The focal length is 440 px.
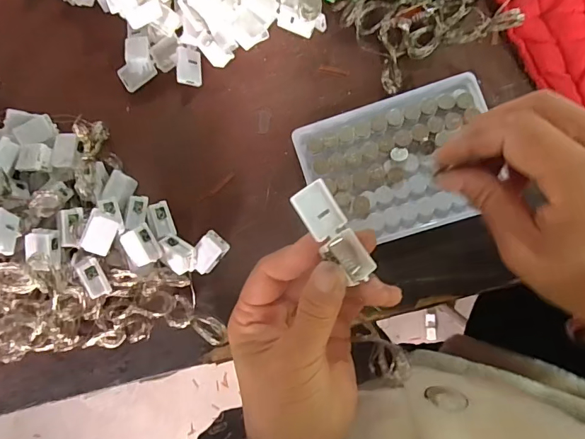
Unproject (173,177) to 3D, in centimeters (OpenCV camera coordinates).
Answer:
(-9.2, -3.3, 33.3)

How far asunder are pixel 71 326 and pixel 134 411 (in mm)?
882

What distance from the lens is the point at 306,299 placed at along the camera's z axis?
229 millimetres

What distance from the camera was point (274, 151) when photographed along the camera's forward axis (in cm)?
32.6

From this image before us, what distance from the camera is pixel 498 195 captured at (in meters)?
0.228

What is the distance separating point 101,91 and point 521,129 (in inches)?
11.63

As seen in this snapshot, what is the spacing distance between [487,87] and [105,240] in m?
0.282

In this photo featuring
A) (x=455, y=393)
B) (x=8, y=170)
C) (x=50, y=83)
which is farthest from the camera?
(x=50, y=83)

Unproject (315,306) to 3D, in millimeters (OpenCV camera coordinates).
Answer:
(12, 45, 227)

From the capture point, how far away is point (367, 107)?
31.2cm

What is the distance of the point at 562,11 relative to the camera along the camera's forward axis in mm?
312

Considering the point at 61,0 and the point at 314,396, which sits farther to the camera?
the point at 61,0

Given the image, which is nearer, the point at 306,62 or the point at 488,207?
the point at 488,207

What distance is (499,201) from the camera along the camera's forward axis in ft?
0.748

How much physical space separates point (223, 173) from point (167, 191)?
0.046m

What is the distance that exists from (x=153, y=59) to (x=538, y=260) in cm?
29.1

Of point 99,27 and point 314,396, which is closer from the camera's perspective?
point 314,396

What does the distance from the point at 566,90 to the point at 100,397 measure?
1108mm

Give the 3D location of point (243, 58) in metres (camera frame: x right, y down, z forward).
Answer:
(-0.038, -0.124, 0.336)

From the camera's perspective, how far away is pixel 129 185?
32.0 centimetres

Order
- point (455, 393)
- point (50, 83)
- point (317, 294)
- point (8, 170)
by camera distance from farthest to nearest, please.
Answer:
point (50, 83)
point (8, 170)
point (455, 393)
point (317, 294)

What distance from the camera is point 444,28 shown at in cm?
31.7

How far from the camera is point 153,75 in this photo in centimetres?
33.4
